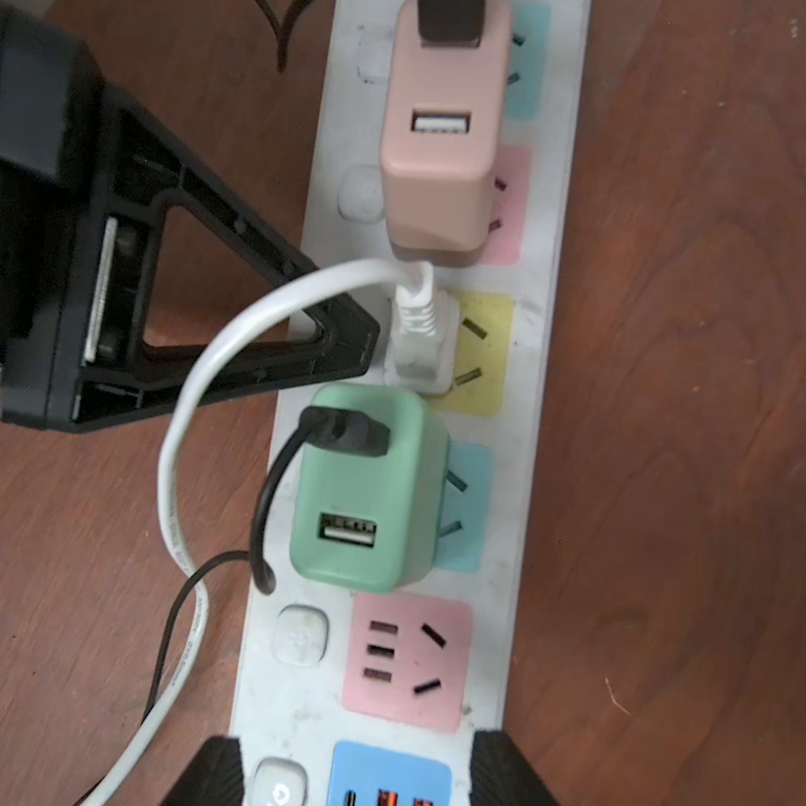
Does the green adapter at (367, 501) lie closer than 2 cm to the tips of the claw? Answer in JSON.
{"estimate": false}

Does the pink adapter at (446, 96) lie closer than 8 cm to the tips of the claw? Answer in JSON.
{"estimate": false}

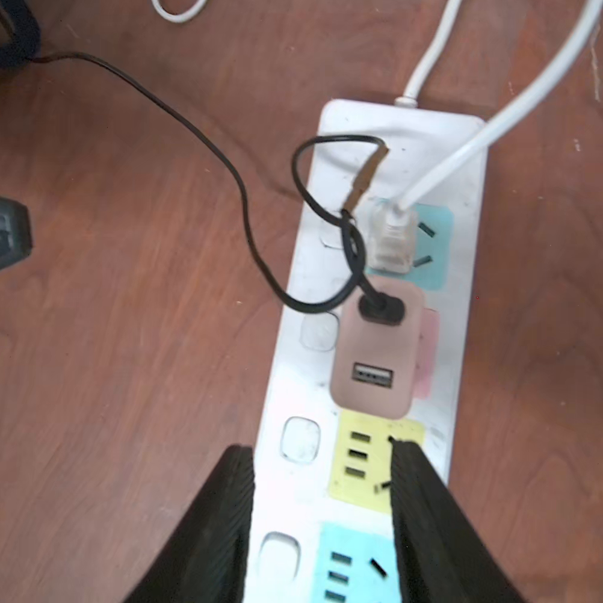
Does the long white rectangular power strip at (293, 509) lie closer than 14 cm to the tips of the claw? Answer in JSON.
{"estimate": true}

